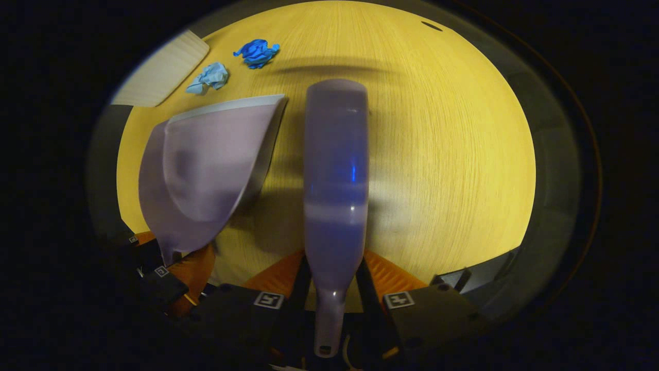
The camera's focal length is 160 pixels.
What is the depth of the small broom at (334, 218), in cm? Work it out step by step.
Actual size ≈ 3.8 cm
Opposite edges: (304, 218), (366, 218)
Size in pixels = 366 − 304 = 62 px
Depth = focal length × actual size / size in pixels = 160 × 3.8 / 62 = 9.8 cm
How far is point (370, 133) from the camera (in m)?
0.139
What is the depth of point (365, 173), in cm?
9.6
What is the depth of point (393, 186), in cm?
14.2
